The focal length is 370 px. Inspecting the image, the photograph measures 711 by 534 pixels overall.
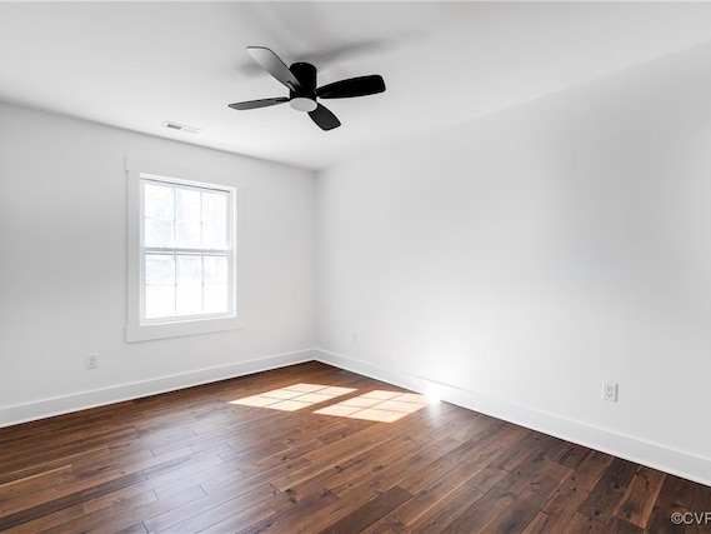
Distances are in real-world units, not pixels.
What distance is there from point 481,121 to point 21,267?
153 inches

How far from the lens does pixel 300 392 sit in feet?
12.0

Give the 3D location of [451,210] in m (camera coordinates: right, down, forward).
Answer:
(0.86, -0.51, 3.38)

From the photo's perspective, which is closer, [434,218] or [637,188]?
[637,188]

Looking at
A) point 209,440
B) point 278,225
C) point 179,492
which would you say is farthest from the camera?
point 278,225

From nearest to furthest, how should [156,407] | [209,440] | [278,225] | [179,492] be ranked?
[179,492] < [209,440] < [156,407] < [278,225]

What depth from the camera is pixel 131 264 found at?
3.43m

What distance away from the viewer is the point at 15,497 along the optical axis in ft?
6.51

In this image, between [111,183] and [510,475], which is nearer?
[510,475]

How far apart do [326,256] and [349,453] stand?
8.77 ft

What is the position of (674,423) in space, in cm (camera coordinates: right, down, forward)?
(190, 93, 227)

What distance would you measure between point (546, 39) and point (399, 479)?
2.62m

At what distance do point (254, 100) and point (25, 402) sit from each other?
2.94 meters

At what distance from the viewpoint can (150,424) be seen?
2.88 meters

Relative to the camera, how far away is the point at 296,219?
473 centimetres

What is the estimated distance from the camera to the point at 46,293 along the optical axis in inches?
118

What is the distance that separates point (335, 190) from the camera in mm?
4614

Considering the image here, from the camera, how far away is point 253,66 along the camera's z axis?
92.3 inches

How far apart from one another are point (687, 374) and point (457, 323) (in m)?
1.54

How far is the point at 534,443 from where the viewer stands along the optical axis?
8.65 feet

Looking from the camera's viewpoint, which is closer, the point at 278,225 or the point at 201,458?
the point at 201,458

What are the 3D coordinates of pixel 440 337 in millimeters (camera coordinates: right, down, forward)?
(787, 650, 3491)

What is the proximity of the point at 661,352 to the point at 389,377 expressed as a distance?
7.59ft
